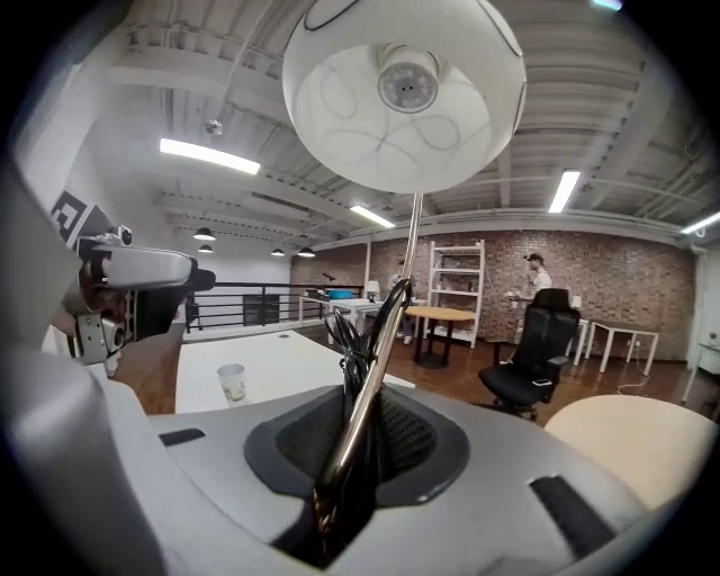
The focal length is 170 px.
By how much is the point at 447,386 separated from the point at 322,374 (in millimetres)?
1739

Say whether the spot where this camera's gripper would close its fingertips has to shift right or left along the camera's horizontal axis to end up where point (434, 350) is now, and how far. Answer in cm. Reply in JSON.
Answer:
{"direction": "right", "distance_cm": 125.2}

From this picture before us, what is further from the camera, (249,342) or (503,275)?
(503,275)

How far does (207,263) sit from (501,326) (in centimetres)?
825.1

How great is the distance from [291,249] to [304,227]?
1894mm

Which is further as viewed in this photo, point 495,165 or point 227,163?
point 495,165

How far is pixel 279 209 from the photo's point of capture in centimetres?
325.6

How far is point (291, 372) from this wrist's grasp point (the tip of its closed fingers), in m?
0.566

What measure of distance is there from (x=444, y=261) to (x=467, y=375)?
2590 millimetres

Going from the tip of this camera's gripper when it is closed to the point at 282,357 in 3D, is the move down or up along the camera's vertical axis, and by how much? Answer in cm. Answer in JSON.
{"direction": "down", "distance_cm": 23.4}

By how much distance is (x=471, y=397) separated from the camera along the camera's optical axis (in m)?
1.400

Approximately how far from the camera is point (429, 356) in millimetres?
2488

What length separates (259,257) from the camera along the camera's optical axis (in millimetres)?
5646

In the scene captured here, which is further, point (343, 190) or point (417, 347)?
point (343, 190)

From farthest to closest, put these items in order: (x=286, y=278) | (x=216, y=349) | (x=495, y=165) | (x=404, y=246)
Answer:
(x=286, y=278), (x=404, y=246), (x=495, y=165), (x=216, y=349)

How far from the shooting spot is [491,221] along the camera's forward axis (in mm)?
2895

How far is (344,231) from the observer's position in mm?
5355

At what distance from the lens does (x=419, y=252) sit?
410.4cm

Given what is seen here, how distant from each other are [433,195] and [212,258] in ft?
21.799

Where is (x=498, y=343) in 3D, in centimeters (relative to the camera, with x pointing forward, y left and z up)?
(116.9, -115.4, -45.2)

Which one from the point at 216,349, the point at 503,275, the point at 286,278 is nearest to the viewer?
the point at 216,349

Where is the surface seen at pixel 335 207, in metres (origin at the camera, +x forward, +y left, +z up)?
(3.743, 0.646, 1.973)

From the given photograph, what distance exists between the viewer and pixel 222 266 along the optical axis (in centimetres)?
471.3

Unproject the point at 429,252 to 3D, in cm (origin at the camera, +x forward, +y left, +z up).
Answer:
(392.8, -162.4, 93.1)

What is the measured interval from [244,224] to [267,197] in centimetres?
236.5

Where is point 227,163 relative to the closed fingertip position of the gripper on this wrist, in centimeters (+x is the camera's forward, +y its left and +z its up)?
(118.8, 148.6, 145.5)

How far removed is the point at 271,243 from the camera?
590.6 centimetres
